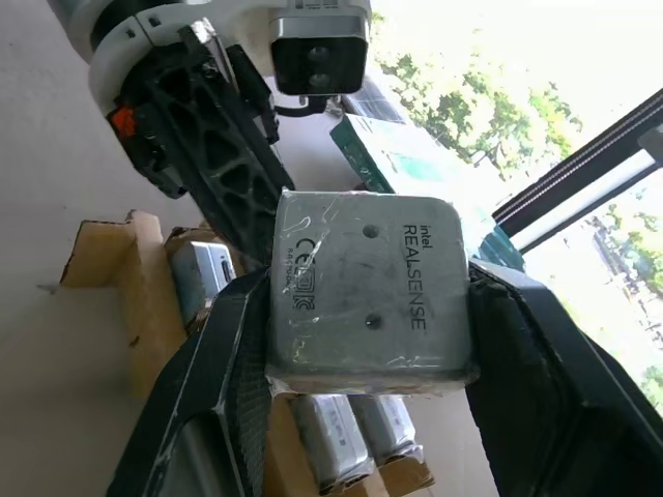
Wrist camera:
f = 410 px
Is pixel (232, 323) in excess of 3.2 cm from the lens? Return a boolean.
True
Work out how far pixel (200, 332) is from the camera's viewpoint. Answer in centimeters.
About 7 cm
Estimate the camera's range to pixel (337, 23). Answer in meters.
About 0.16 m
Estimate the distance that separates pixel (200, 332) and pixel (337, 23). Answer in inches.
About 5 in
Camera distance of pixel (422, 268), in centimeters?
About 9 cm
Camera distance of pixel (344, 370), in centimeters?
About 8 cm
